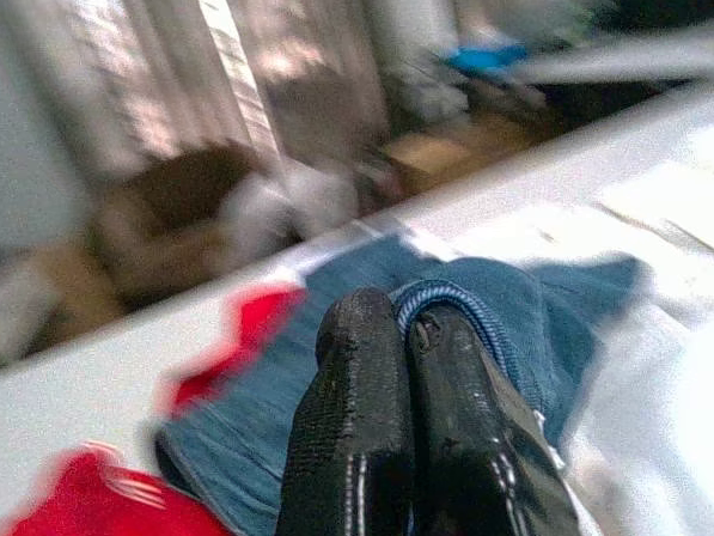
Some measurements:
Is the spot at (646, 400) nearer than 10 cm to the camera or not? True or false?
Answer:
false
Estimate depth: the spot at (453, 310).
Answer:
roughly 8.6 cm
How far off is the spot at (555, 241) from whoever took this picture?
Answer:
roughly 49.7 cm
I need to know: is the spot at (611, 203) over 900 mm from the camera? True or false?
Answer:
false
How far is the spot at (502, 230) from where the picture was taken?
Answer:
roughly 55.8 cm
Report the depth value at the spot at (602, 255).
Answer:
roughly 44.6 cm
